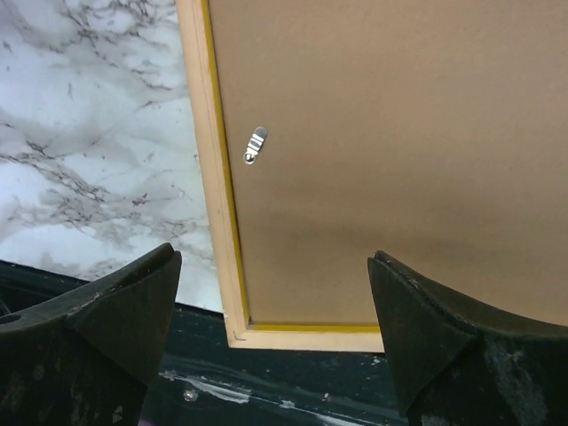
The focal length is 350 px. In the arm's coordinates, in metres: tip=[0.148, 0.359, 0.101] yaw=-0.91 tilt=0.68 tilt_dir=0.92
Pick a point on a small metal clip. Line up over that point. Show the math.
Small metal clip: at (259, 137)
Going straight down, the gripper lands at: (302, 220)
Offset right in the image ≈ -0.025 m
Offset up in the image ≈ 0.052 m
Image right, in the arm's axes = (cos(yaw), sin(yaw)) = (cos(-0.91), sin(-0.91)) = (0.614, -0.790)
Image up, in the arm's axes = (-sin(yaw), cos(yaw)) = (0.790, 0.614)
Move = offset right × image right + offset up × image up = -0.025 × (0.614, -0.790) + 0.052 × (0.790, 0.614) = (0.026, 0.052) m
Target = tip + move = (0.148, 0.359) + (0.026, 0.052) = (0.174, 0.411) m
Length of the move = √(0.026² + 0.052²) = 0.058 m
Already lined up (within 0.02 m)? 0.058 ≥ 0.02, so no
